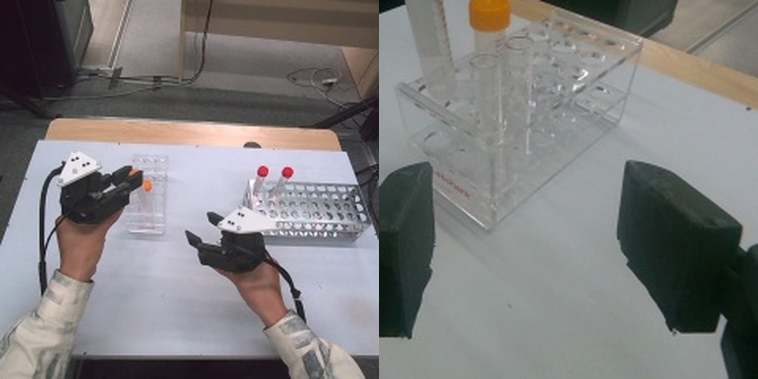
1. How far from the surface at (595, 244) is the surface at (673, 218)?
About 16.0 centimetres
2. i need the depth for the surface at (572, 324)
About 20.4 centimetres
3. Can you see whether the surface at (673, 218) or the surface at (703, 115) is farther from the camera?
The surface at (703, 115)
4. Let me know the depth of the surface at (670, 101).
About 36.3 centimetres
5. How far off is the surface at (670, 101) from the surface at (572, 324)?
About 23.6 centimetres
6. 10 centimetres — is the surface at (595, 244) closer than that to the camera? Yes or no?
No
